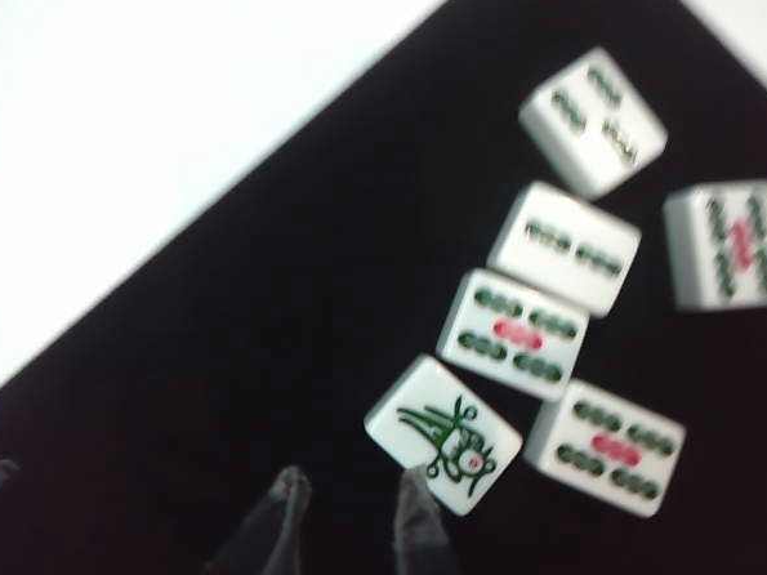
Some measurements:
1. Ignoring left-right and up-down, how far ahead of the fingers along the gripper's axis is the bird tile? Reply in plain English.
In the pointing direction, the distance still to close between the jaws and the bird tile is 3.0 inches.
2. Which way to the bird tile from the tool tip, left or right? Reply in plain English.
To line up with the bird tile, the gripper must shift right.
